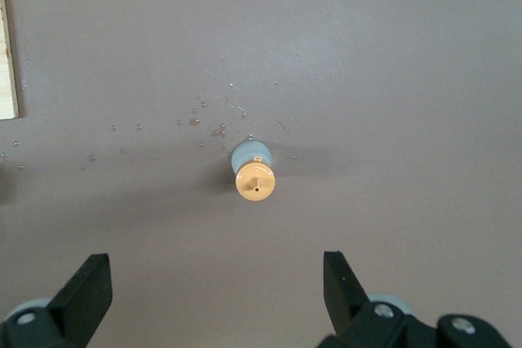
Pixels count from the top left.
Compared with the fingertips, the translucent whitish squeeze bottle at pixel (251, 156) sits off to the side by 0.028 meters right.
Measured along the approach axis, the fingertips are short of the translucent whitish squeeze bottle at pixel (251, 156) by 0.366 meters.
